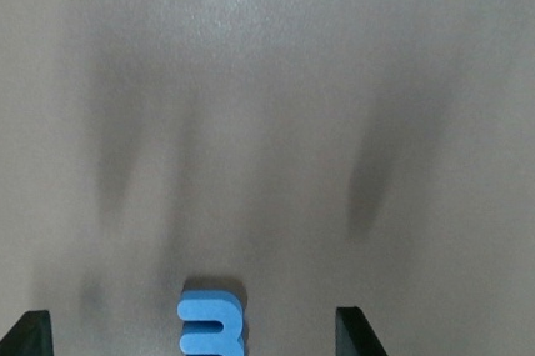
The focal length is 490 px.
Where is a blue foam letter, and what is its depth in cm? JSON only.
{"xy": [211, 344], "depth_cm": 17.9}
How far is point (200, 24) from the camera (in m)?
0.169
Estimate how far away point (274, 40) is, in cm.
16.9
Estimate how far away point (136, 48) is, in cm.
17.2
